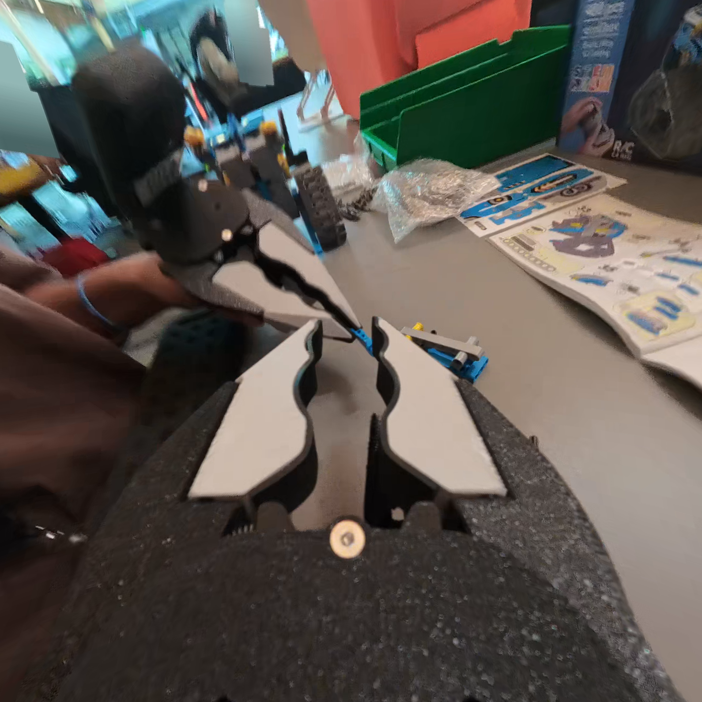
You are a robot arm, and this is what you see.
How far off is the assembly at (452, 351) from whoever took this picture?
221 mm.
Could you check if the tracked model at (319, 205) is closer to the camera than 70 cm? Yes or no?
Yes.
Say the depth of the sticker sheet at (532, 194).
354 mm.
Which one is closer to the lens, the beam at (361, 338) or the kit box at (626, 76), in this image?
The beam.
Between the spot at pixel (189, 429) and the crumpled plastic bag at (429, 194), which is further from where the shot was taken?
The crumpled plastic bag at (429, 194).
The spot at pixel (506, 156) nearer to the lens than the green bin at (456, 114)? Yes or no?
No.
